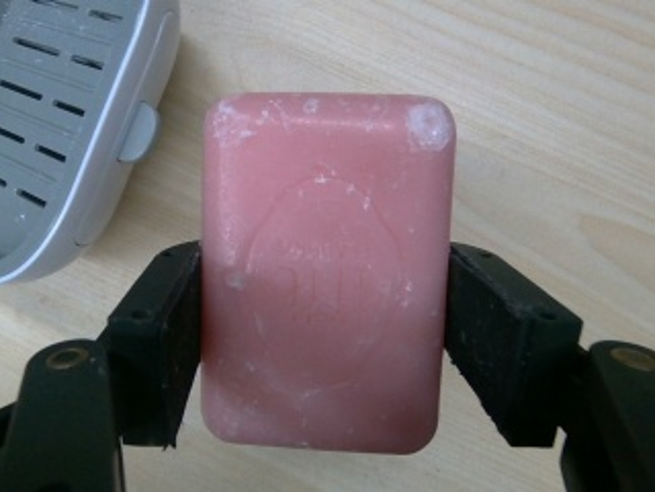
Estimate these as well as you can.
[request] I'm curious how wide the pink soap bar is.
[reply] 4.8 cm
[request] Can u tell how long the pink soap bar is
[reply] 7.0 cm
